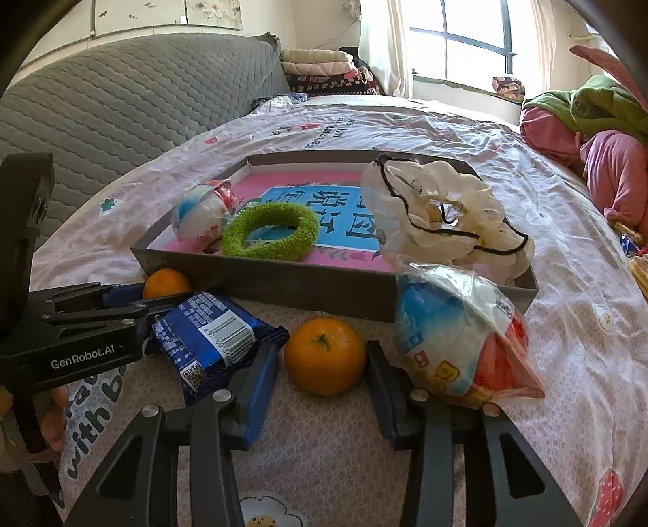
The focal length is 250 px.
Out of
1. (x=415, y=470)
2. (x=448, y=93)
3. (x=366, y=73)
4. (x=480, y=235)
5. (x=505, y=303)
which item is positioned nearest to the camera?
(x=415, y=470)

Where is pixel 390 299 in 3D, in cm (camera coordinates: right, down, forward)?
(3.5, 0.8, 12.4)

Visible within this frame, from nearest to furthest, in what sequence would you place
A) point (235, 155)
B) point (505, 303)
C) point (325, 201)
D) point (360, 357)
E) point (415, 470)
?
point (415, 470)
point (505, 303)
point (360, 357)
point (325, 201)
point (235, 155)

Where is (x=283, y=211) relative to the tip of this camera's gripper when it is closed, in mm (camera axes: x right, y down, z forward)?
(-32, -95, 67)

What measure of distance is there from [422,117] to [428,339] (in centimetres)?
66.4

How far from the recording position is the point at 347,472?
0.266 ft

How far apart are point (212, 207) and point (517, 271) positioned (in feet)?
0.719

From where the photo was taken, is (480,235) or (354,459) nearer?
(354,459)

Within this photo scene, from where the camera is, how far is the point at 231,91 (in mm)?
886

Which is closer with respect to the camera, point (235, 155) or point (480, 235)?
point (480, 235)

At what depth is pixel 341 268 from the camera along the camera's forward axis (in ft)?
0.397

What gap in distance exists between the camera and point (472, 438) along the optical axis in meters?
0.059

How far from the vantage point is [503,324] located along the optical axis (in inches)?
2.60

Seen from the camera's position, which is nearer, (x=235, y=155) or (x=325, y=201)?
(x=325, y=201)

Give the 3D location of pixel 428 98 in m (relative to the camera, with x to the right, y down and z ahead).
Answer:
(1.122, -1.947, 1.891)

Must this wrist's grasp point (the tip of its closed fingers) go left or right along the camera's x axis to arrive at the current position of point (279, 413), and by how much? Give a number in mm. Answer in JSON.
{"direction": "left", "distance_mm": 20}

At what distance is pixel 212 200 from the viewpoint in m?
0.183

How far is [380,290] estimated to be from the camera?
0.399ft

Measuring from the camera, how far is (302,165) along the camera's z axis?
310mm

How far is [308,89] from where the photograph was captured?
141.7cm

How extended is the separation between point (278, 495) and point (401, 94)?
8.868ft

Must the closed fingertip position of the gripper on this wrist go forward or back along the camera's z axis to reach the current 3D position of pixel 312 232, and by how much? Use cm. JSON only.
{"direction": "forward", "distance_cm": 4.2}

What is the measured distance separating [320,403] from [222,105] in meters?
1.251

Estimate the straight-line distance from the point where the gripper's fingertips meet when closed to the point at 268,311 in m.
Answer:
0.045

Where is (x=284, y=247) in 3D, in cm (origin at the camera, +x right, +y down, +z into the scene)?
(-2.4, -2.4, 16.0)

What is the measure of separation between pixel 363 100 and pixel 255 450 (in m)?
1.405

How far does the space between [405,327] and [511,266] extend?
0.260ft
